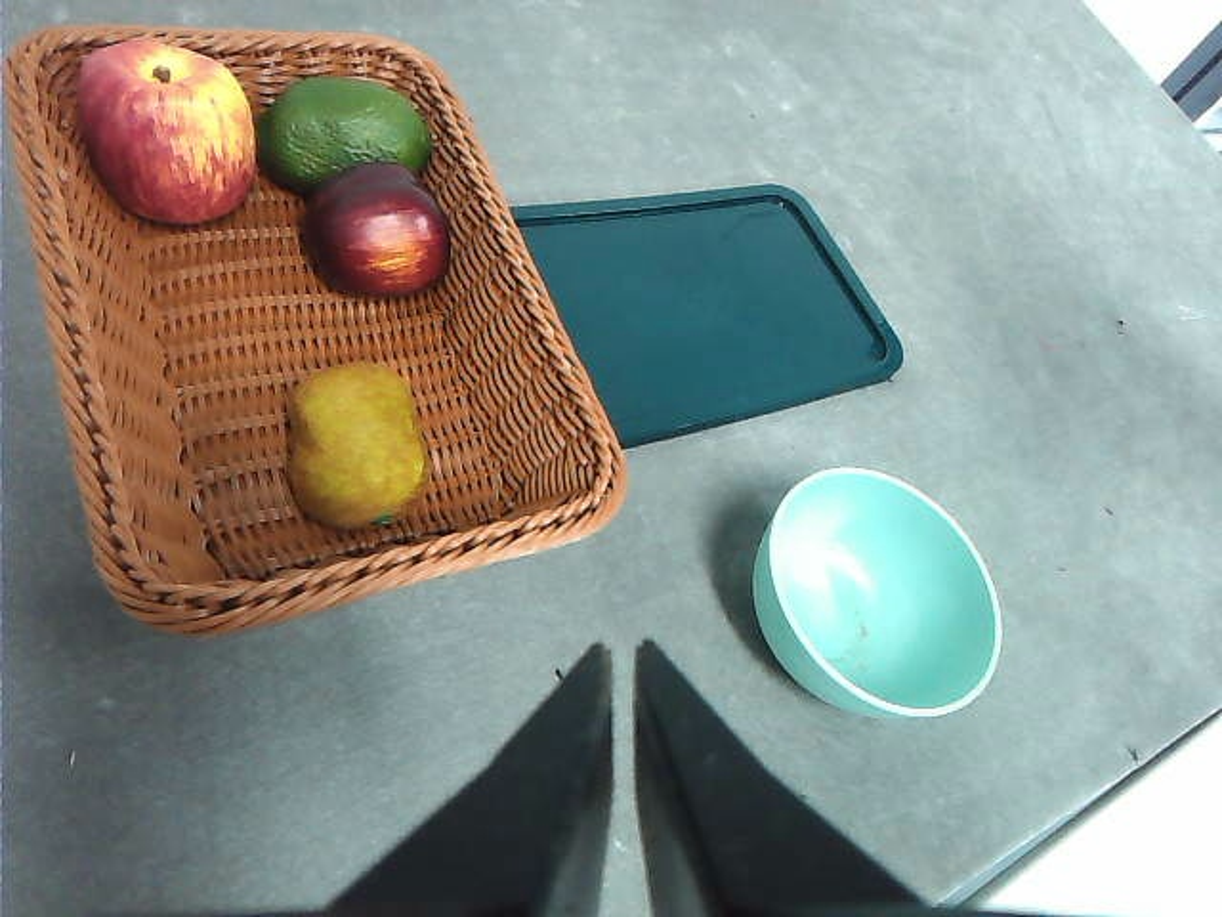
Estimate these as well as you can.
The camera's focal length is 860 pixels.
Placing cropped thumbnails of the streaked apple and the dark red fruit seen at 382,226 side by side in their original left-to-right order, which would be at the right end, the dark red fruit seen at 382,226 or the streaked apple? Answer: the dark red fruit
A scan reads the image's pixels row by row starting from the bottom. Which does it reach first, the yellow-brown fruit or the streaked apple? Answer: the yellow-brown fruit
Would lifting the dark red fruit seen at 382,226 straight up in the picture leave it on the left side of the image? Answer: yes
Suppose the photo is turned upside down. Does the avocado end up nearer the top than the yellow-brown fruit? Answer: no
Between the streaked apple and the image centre, which has the larger pixel x-coordinate, the centre or the object? Answer: the centre
Say someone nudges the avocado straight toward the middle of the picture. Would it slide left or right? Answer: right
